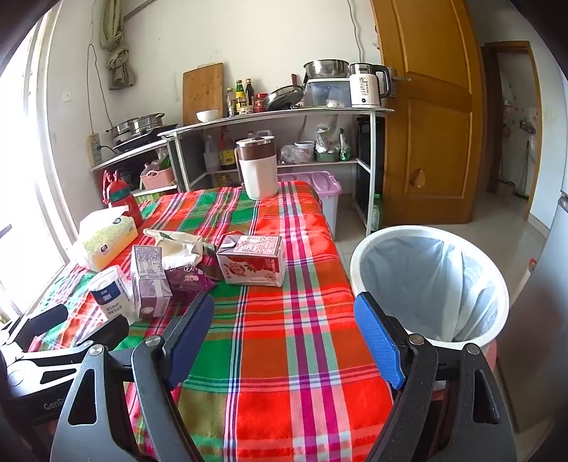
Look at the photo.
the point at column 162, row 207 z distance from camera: 523 millimetres.
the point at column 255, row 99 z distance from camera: 1166 millimetres.
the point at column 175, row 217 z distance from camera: 463 millimetres.
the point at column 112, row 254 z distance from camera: 329 millimetres.
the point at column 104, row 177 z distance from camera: 365 millimetres.
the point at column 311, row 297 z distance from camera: 235 millimetres.
